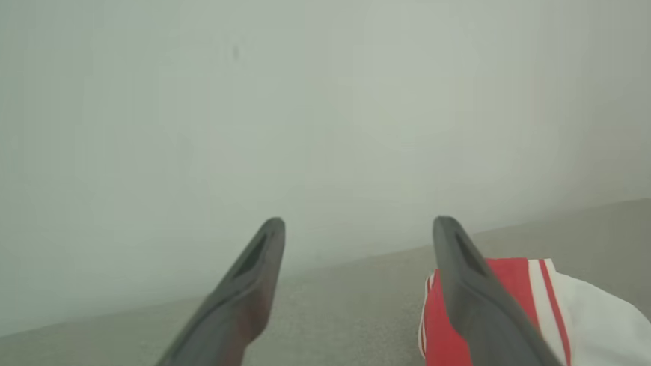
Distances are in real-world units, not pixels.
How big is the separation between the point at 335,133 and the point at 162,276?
32.2cm

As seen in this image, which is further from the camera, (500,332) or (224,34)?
(224,34)

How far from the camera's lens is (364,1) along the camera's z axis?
488 mm

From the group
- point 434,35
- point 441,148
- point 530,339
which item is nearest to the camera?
point 530,339

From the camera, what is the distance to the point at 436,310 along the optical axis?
0.741 feet

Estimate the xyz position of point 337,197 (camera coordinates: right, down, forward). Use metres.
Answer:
(0.019, 0.023, 0.556)

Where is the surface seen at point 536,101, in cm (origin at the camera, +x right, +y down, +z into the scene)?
(35.3, -13.7, 59.1)

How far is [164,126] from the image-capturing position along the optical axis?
0.473 meters

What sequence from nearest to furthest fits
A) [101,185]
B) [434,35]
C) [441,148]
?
[101,185], [434,35], [441,148]

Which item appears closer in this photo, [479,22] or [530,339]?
[530,339]

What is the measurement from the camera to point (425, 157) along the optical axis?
0.572 metres

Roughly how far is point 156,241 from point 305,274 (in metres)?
0.235

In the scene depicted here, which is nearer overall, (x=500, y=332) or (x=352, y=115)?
(x=500, y=332)

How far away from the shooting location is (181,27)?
0.449 metres

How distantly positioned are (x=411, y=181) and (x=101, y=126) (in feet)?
1.405

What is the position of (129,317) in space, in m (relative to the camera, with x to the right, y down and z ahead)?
(-0.196, 0.136, 0.366)

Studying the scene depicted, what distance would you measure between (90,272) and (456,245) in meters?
0.548

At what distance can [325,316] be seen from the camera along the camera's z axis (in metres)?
0.330

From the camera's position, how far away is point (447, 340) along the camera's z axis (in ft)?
0.678

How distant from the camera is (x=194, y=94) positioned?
471 millimetres

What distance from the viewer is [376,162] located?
55.5 centimetres

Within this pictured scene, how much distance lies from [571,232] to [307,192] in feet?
1.183

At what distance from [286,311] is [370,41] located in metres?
0.366
